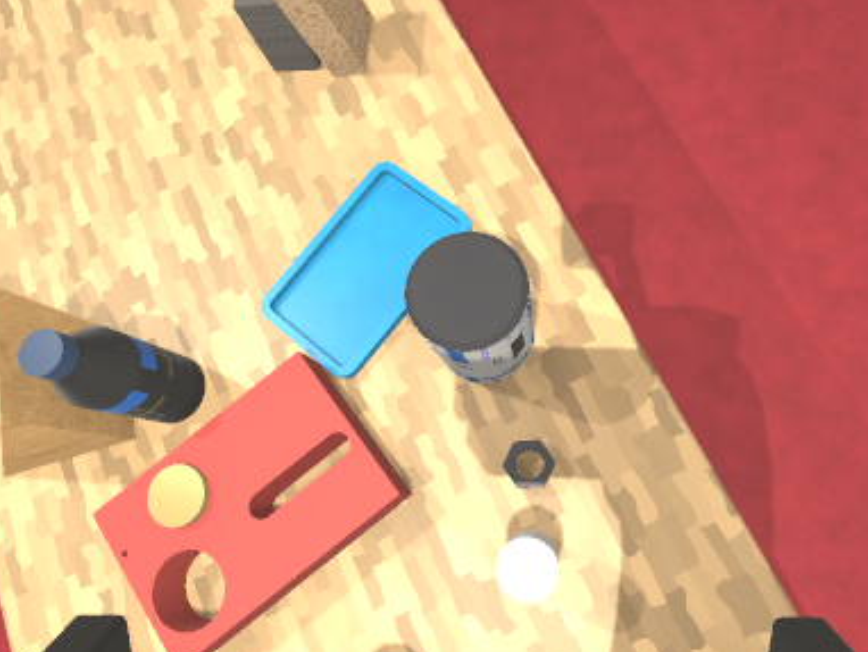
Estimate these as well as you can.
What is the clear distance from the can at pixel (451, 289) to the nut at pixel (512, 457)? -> 4.7 cm
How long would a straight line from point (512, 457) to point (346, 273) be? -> 19.8 cm
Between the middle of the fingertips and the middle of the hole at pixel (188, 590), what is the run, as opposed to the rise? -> 23.7 cm
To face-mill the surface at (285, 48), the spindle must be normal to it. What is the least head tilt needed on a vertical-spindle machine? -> 90 degrees
